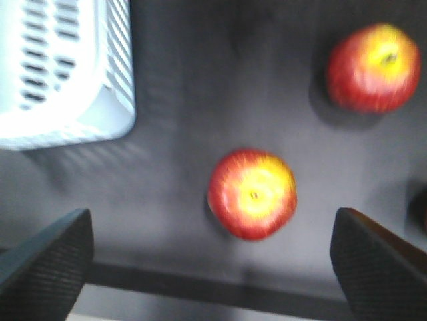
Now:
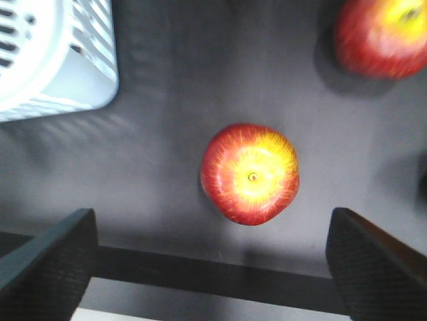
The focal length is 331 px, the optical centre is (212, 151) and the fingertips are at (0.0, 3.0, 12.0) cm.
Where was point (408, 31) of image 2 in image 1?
[388, 71]
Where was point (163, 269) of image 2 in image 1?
[169, 284]
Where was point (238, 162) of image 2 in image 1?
[242, 181]
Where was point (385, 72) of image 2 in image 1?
[371, 107]
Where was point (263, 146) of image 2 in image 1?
[264, 167]
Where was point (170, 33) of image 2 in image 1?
[182, 74]
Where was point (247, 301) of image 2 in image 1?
[250, 312]
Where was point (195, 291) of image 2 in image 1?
[200, 302]
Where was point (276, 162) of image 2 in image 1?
[276, 182]
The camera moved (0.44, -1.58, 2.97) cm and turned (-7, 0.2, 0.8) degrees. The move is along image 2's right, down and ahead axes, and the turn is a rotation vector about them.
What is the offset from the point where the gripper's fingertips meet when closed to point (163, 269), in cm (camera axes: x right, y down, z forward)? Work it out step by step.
Match in image 1: (169, 284)
Lens distortion: small
With the camera's turn undone = (169, 284) rotated by (7, -0.2, -0.8) degrees = (171, 240)
Shift in y = 240 - 269 = -29 px
Pixels from centre = 240 - 151 = 89 px
Depth = (focal length * move down - pixels from centre * move ahead) / shift = (331 * (-1.58) - 89 * 2.97) / (-29) = (-522.98 - 264.33) / (-29) = -787.31 / (-29) = 27.1 cm
Right of the camera = (x - centre x) * depth / focal length = (163 - 212) * 27.1 / 331 = -4.0 cm
Down from the camera = (y - centre y) * depth / focal length = (269 - 151) * 27.1 / 331 = 9.7 cm
Offset = (right, down, depth) - fingertips = (-4.0, 9.7, 27.1) - (0.0, 3.0, 12.0) = (-4.0, 6.7, 15.1) cm
Would closing now pinch that exact spot? no
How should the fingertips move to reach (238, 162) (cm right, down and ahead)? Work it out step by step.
Match in image 1: (242, 181)
Lens distortion: small
With the camera's turn undone = (242, 181) rotated by (7, -0.2, -0.8) degrees = (241, 140)
Shift in y = 140 - 162 = -22 px
Pixels from centre = 140 - 151 = -11 px
Depth = (focal length * move down - pixels from centre * move ahead) / shift = (331 * (-1.58) - (-11) * 2.97) / (-22) = (-522.98 - (-32.67)) / (-22) = -490.31 / (-22) = 22.3 cm
Right of the camera = (x - centre x) * depth / focal length = (238 - 212) * 22.3 / 331 = 1.8 cm
Down from the camera = (y - centre y) * depth / focal length = (162 - 151) * 22.3 / 331 = 0.7 cm
Offset = (right, down, depth) - fingertips = (1.8, 0.7, 22.3) - (0.0, 3.0, 12.0) = (1.8, -2.3, 10.3) cm
Would closing now pinch that exact spot? no
